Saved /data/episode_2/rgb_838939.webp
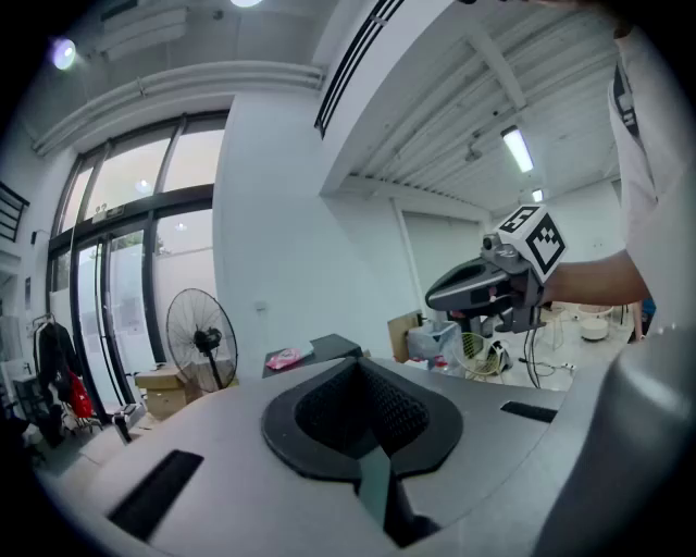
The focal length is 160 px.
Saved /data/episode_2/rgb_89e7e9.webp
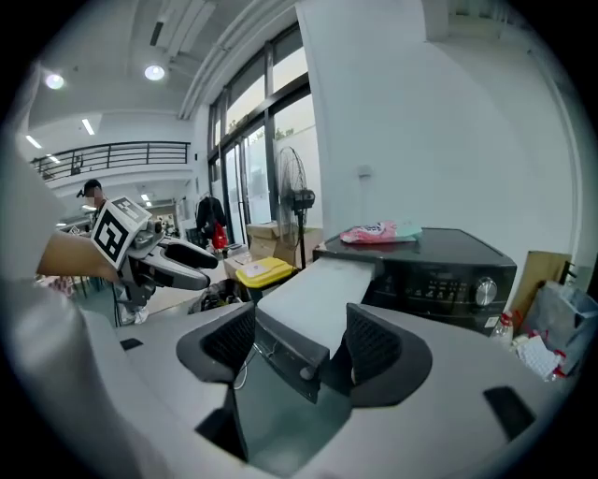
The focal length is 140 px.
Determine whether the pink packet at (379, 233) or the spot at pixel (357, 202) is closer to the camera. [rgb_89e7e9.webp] The pink packet at (379, 233) is in front.
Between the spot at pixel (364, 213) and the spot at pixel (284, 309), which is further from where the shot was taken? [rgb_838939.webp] It's the spot at pixel (364, 213).
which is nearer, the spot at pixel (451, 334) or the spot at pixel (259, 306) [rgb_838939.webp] I'd say the spot at pixel (259, 306).
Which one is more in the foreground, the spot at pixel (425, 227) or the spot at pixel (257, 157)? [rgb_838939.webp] the spot at pixel (257, 157)
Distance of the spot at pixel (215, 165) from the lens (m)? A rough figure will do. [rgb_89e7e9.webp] The spot at pixel (215, 165) sits about 3.1 m away.
